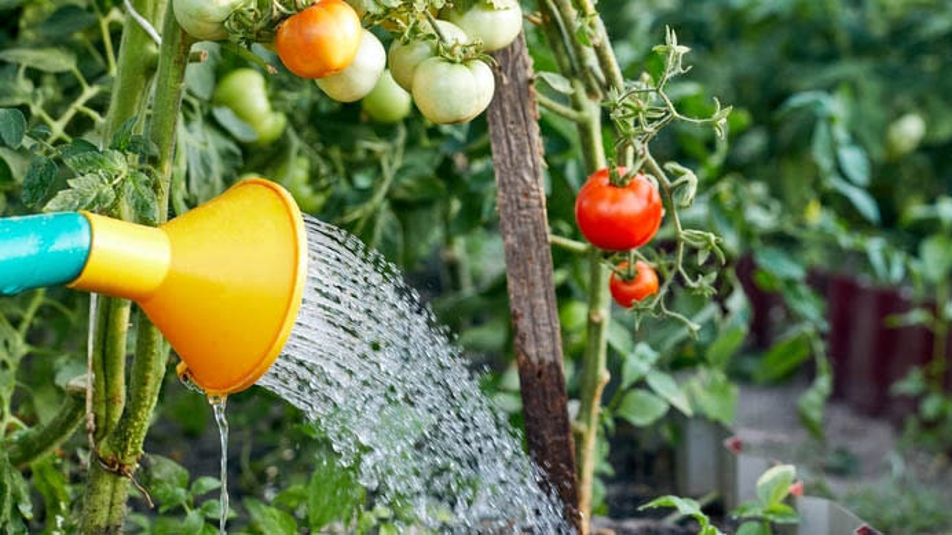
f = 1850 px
Camera distance of the green tomato at 453,90? Roughly is fine. Answer in a sentence.
The image puts the green tomato at 453,90 at a depth of 1.2 m.
How far is the yellow nozzle from where the picture was taken? Roughly is fine. Answer in a sentence.
The camera sees the yellow nozzle at a depth of 1.2 m.
If you measured from the camera, would the ripe red tomato at 618,211 or the spot at pixel 213,109 be closer? Answer in a sentence.
In the comparison between the ripe red tomato at 618,211 and the spot at pixel 213,109, the closer to the camera is the ripe red tomato at 618,211.
Please report the distance between the lens and the spot at pixel 325,381. Roughly is fine. Answer in a sentence.
The spot at pixel 325,381 sits 1.3 m from the camera.
How far does the spot at pixel 395,325 lie from the point of view of this shot? Roughly is fine. Answer in a sentence.
Relative to the camera, the spot at pixel 395,325 sits at a depth of 1.3 m.
So how far away from us is the spot at pixel 520,101 in this picture? Roughly is fine. Answer in a sentence.
Seen from the camera, the spot at pixel 520,101 lies at a depth of 1.4 m.
So how far is the green tomato at 453,90 from the yellow nozzle at 211,281? Roughly is fine. Reply in plain English.
Straight-line distance, the green tomato at 453,90 to the yellow nozzle at 211,281: 0.2 m.
